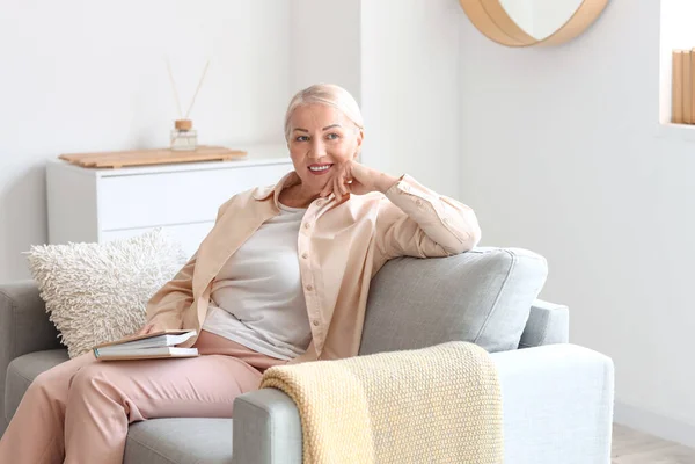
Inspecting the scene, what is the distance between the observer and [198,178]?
400 centimetres

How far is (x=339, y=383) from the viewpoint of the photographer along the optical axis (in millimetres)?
2096

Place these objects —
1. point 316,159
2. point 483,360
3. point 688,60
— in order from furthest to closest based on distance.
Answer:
point 688,60, point 316,159, point 483,360

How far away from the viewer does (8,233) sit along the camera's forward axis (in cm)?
412

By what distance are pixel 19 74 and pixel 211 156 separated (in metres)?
0.75

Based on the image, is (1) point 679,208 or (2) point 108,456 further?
(1) point 679,208

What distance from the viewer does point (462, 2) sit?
13.5 feet

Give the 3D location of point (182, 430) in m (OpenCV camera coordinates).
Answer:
(-0.34, 0.41, 2.35)

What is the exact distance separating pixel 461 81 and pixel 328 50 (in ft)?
1.72

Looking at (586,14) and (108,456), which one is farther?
(586,14)

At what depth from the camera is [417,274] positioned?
2549 millimetres

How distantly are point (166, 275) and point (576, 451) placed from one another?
4.01ft

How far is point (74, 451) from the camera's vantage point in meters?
2.35

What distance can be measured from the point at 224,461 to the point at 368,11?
2.38 m

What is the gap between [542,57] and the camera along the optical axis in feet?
12.9

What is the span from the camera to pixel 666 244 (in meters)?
3.53

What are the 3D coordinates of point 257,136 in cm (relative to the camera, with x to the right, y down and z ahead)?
(-36, -38, 461)

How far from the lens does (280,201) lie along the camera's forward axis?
9.29 feet

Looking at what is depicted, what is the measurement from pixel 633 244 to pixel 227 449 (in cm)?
187

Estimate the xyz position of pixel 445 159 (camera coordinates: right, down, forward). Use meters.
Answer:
(0.38, -0.28, 4.42)

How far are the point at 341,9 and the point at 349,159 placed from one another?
1.72 meters

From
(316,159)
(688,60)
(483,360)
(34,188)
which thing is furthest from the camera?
(34,188)

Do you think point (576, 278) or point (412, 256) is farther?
point (576, 278)
